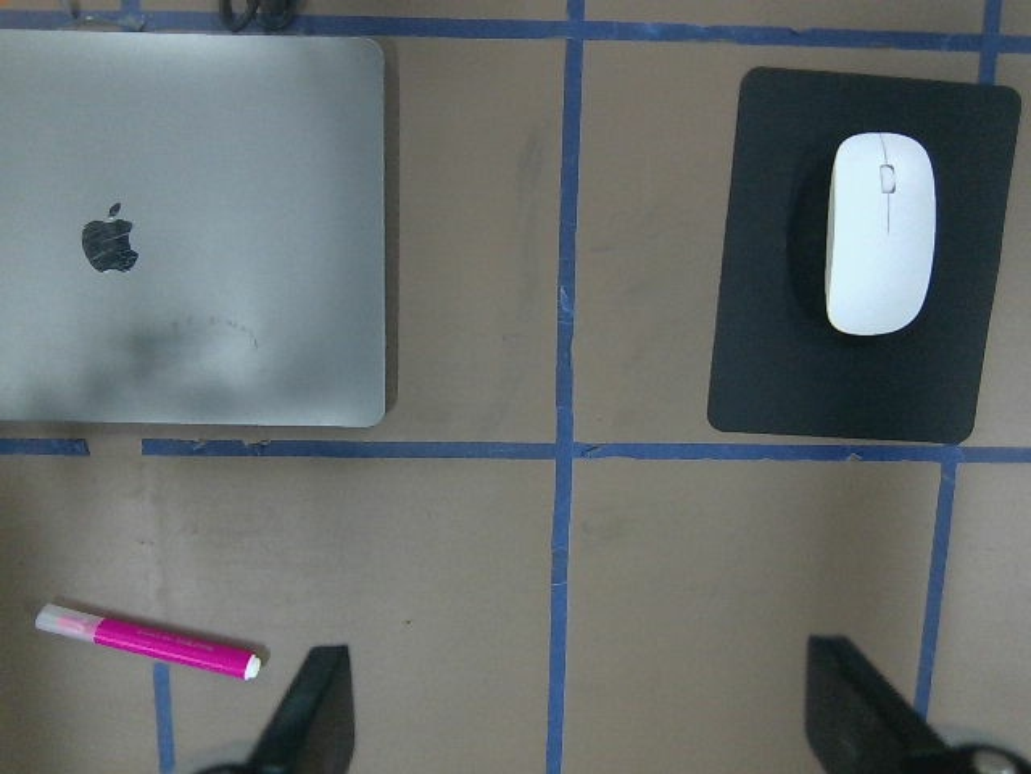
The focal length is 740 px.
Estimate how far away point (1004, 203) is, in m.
0.43
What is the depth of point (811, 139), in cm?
42.5
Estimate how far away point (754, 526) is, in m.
0.46
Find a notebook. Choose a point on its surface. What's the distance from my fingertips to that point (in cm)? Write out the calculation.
Where the fingertips would meet: at (575, 662), depth ~ 16.0 cm
Notebook: at (190, 178), depth ~ 41.1 cm
Forward = object depth - fingertip depth = 41.1 - 16.0 = 25.1 cm
Right of the fingertips ~ -19.6 cm
Down from the fingertips ~ -17.3 cm
Distance = sqrt(forward**2 + right**2 + down**2) = sqrt(25.1**2 + (-19.6)**2 + (-17.3)**2) = 36.2 cm
